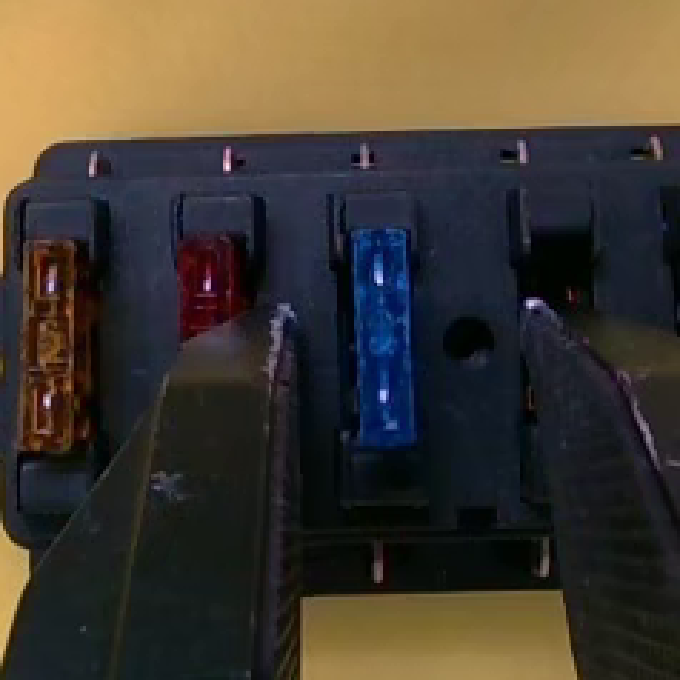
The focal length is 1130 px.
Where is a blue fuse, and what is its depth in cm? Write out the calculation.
Pixel: (378, 335)
Endpoints: (379, 229), (388, 446)
Span in the image = √((388 - 379)² + (446 - 229)²) = 217 px
Real span ≈ 2.0 cm
Distance = focal length · real span / span in the image = 1130 · 2.0 / 217 = 10.4 cm
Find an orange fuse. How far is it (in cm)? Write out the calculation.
Pixel: (58, 347)
Endpoints: (55, 241), (55, 455)
Span in the image = 455 - 241 = 214 px
Real span ≈ 2.0 cm
Distance = focal length · real span / span in the image = 1130 · 2.0 / 214 = 10.6 cm
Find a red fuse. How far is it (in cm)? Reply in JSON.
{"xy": [210, 284], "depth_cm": 10.6}
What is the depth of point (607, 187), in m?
0.11
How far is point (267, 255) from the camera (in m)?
0.11
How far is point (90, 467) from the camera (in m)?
0.10
